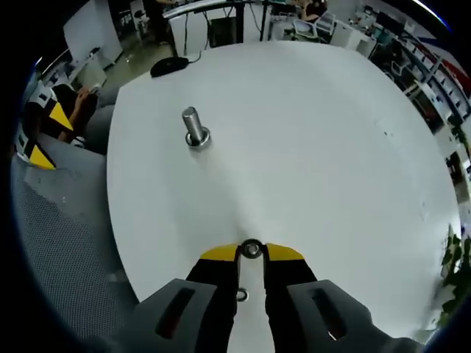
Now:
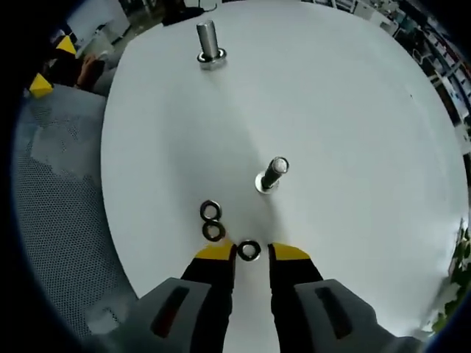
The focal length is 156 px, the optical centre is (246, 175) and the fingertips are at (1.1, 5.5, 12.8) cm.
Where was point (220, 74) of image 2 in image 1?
[206, 152]
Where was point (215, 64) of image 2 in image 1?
[202, 146]
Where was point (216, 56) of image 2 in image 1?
[202, 139]
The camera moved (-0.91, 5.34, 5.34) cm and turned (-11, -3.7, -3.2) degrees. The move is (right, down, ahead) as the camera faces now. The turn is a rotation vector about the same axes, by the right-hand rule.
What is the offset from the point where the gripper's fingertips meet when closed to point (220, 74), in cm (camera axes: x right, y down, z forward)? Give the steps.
Match in image 1: (206, 152)
Lens distortion: too large to triangulate
Depth by eye ~ 15.7 cm
Right of the camera ~ -3.1 cm
Down from the camera ~ -12.2 cm
Offset = (right, down, depth) - fingertips = (-3.1, -12.2, 15.7) - (1.1, 5.5, 12.8) = (-4.2, -17.7, 2.9) cm
Between the fingers? no
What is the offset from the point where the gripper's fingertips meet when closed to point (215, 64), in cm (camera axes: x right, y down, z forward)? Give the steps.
Match in image 1: (202, 146)
Lens distortion: too large to triangulate
Depth by eye ~ 15.1 cm
Right of the camera ~ -3.8 cm
Down from the camera ~ -13.5 cm
Offset = (right, down, depth) - fingertips = (-3.8, -13.5, 15.1) - (1.1, 5.5, 12.8) = (-4.9, -19.0, 2.3) cm
Between the fingers? no
